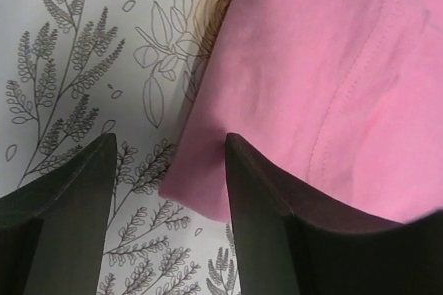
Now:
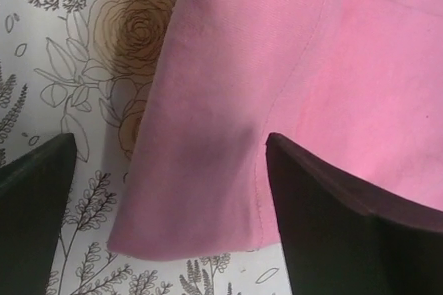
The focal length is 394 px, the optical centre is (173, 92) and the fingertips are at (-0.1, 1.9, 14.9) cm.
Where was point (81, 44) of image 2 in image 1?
[182, 15]
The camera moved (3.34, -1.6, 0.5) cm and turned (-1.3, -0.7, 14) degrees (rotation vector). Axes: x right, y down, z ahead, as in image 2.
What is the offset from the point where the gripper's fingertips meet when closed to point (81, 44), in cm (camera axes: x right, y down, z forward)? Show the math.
Same point in image 1: (182, 15)
Lens distortion: small
With the camera's turn undone = (182, 15) rotated by (1.3, 0.7, -14) degrees = (167, 5)
Parallax in x = 167 - 81 = 86 px
Pixels from centre = 167 - 173 = -6 px
Depth = (focal length * move right - pixels from centre * move ahead) / parallax = (394 * 3.34 - (-6) * 0.5) / 86 = (1315.96 - (-3)) / 86 = 1318.96 / 86 = 15.3 cm
Right of the camera = (x - centre x) * depth / focal length = (81 - 173) * 15.3 / 394 = -3.6 cm
Down from the camera = (y - centre y) * depth / focal length = (44 - 92) * 15.3 / 394 = -1.9 cm
From the fingertips = (right, down, depth) - fingertips = (-3.6, -1.9, 15.3) - (-0.1, 1.9, 14.9) = (-3.5, -3.8, 0.4) cm
If I closed now, would that point be between the fingertips? no
